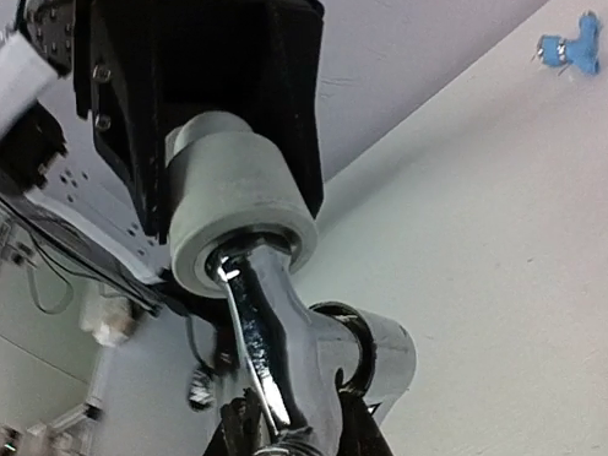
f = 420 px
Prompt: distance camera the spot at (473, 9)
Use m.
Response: 0.531 metres.

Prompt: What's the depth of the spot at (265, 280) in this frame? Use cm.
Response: 9.3 centimetres.

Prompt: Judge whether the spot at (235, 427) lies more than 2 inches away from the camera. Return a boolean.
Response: True

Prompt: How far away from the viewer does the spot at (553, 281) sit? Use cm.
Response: 32.2 centimetres.

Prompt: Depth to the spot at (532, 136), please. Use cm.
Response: 42.2 centimetres.

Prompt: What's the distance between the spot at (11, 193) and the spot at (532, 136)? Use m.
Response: 0.577 metres.

